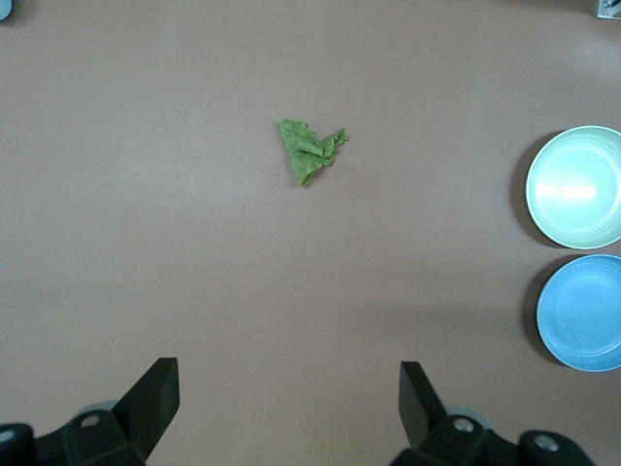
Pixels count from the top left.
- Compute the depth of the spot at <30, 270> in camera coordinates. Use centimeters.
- 64.4 cm.
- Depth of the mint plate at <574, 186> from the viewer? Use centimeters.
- 62.4 cm.
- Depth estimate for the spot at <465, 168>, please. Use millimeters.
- 630 mm.
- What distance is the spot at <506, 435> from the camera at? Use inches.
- 25.8 in.
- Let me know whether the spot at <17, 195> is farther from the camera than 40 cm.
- Yes.
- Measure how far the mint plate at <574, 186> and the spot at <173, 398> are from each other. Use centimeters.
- 70.2 cm.
